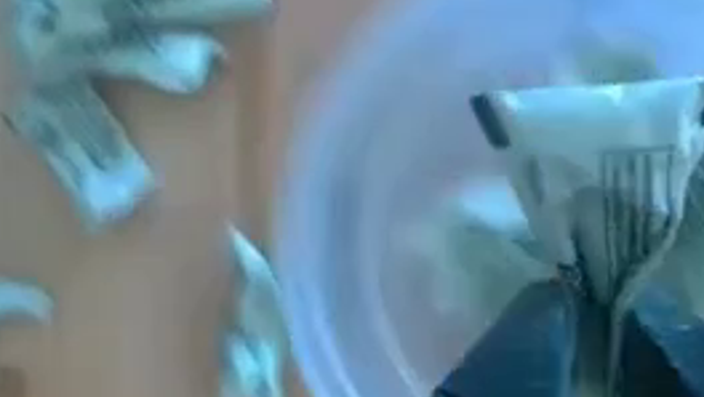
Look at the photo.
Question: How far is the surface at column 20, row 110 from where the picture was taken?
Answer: 282 millimetres

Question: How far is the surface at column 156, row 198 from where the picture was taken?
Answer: 270 millimetres

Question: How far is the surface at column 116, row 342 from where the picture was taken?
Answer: 271 millimetres

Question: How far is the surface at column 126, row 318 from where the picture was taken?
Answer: 270 millimetres

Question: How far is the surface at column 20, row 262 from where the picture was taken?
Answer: 285 millimetres

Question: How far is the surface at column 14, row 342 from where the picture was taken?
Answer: 283 millimetres

